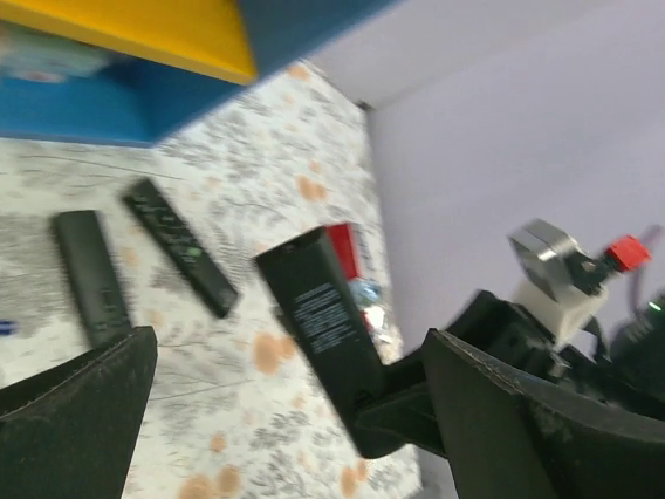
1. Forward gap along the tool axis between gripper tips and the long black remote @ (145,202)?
23.3 cm.
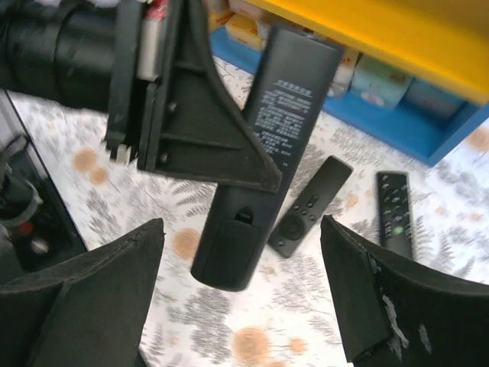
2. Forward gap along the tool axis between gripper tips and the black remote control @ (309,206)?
14.7 cm.
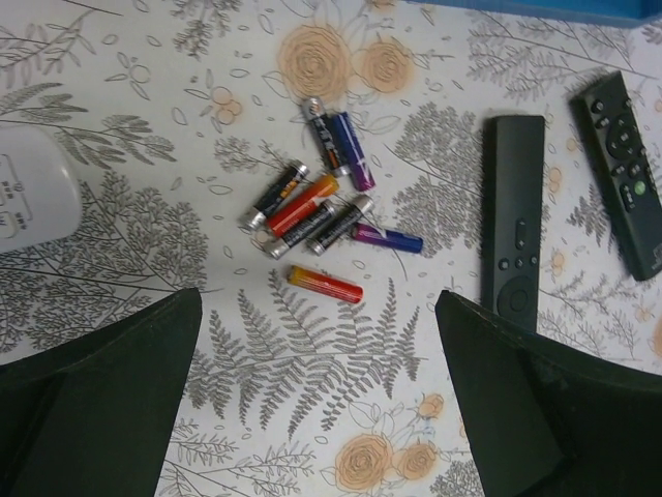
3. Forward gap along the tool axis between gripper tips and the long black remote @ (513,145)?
12.3 cm.
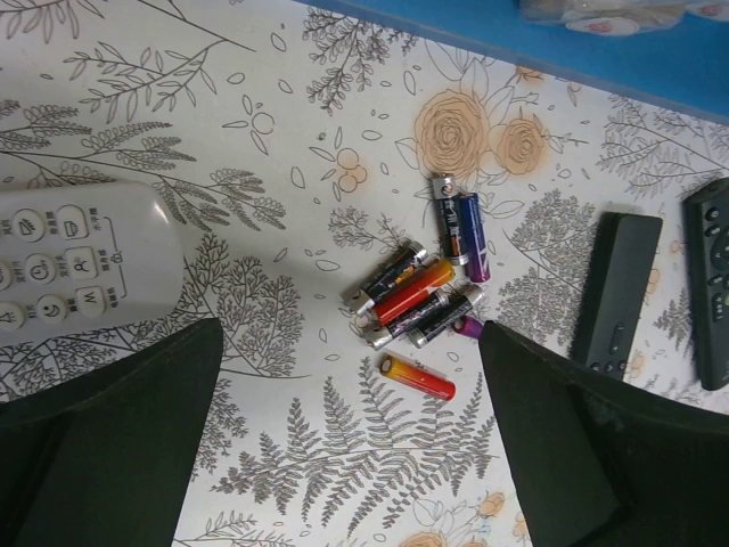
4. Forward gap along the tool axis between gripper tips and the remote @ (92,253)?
1.0 cm.
